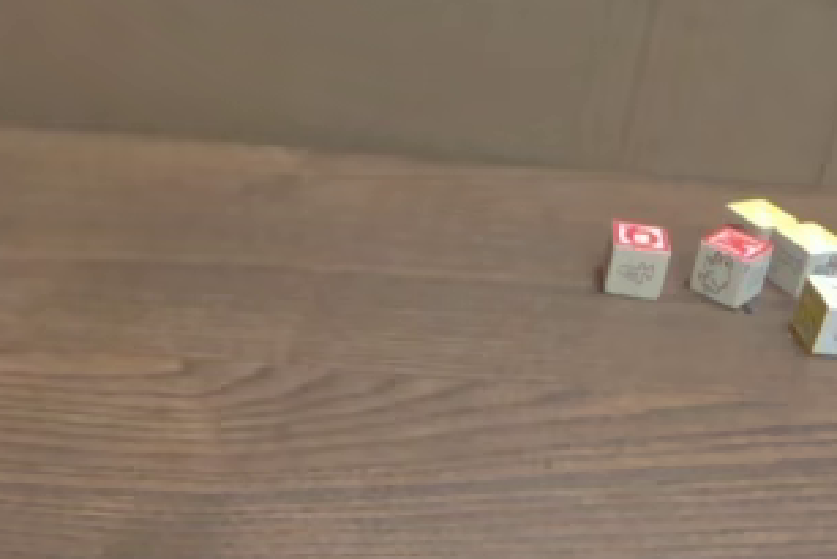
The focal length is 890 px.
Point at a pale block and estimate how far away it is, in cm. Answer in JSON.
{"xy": [642, 249], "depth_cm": 46.6}
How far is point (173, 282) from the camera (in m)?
0.46
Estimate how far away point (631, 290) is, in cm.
47.8
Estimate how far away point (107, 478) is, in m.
0.33
